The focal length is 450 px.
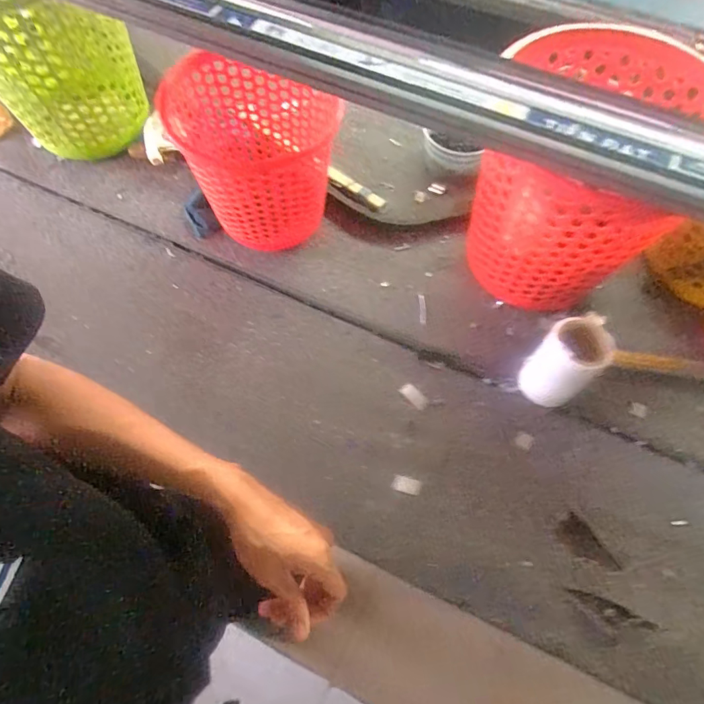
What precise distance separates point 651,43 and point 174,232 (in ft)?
2.05

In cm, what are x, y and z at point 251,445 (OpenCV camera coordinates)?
(-12.0, 11.2, 54.1)

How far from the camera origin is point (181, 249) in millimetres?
663

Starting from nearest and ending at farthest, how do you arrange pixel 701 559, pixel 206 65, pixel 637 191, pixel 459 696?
pixel 637 191, pixel 701 559, pixel 206 65, pixel 459 696

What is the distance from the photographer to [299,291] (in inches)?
24.53

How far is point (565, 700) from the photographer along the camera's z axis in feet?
3.78

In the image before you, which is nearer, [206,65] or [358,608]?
[206,65]

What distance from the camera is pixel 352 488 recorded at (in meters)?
0.52

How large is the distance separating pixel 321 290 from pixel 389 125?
324 millimetres

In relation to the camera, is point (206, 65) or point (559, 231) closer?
point (559, 231)

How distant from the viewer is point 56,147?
0.68m

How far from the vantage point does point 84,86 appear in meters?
0.64

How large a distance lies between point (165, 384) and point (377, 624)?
1.04 metres

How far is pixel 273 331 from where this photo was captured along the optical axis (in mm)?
601

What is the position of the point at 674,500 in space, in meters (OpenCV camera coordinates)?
(0.368, 0.170, 0.515)

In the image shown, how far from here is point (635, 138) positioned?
373 millimetres

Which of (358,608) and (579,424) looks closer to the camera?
(579,424)

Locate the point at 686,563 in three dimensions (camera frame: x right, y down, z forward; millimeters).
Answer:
(363, 229, 489)

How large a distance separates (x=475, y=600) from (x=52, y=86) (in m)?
0.83

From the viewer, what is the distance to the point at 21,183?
0.71m

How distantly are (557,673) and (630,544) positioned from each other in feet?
3.10

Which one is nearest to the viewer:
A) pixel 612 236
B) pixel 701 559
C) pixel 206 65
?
pixel 612 236
